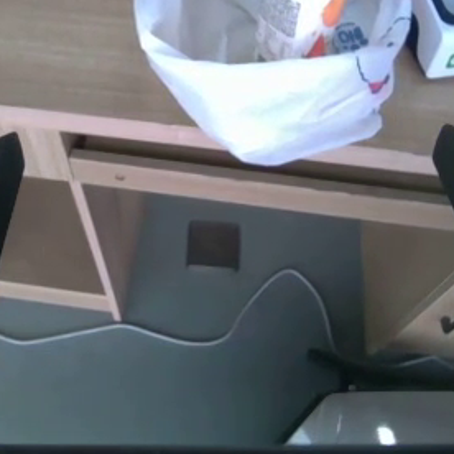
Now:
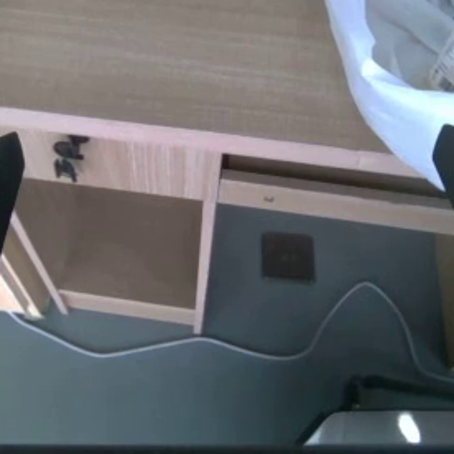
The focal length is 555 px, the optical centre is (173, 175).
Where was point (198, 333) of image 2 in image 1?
[118, 319]
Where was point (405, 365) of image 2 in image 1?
[321, 350]
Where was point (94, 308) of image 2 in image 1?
[9, 295]
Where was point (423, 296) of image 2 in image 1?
[344, 283]
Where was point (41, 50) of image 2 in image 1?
out of view
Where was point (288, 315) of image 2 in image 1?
[209, 301]
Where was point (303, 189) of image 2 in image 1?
[148, 167]
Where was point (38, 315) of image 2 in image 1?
out of view
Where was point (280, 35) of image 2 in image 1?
[121, 17]
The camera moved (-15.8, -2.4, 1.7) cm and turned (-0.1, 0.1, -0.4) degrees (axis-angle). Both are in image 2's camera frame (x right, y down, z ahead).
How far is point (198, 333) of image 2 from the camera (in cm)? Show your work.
In image 1: (118, 319)
Lens distortion: small
With the camera's turn undone = (118, 319) rotated by (0.1, -0.1, 0.4) degrees = (116, 318)
Disparity in x = 116 - 198 = -82 px
Pixels from centre = 116 - 173 = -57 px
Depth = (focal length * move right - pixels from centre * move ahead) / disparity = (555 * (-15.8) - (-57) * 1.7) / (-82) = (-8769 - (-96.9)) / (-82) = -8672.1 / (-82) = 105.8 cm
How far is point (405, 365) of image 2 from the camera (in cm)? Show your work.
In image 1: (321, 350)
Lens distortion: small
With the camera's turn undone = (321, 350) rotated by (0.1, -0.1, 0.4) degrees = (319, 350)
Disparity in x = 319 - 405 = -86 px
Pixels from centre = 319 - 173 = 146 px
Depth = (focal length * move right - pixels from centre * move ahead) / disparity = (555 * (-15.8) - 146 * 1.7) / (-86) = (-8769 - 248.2) / (-86) = -9017.2 / (-86) = 104.9 cm
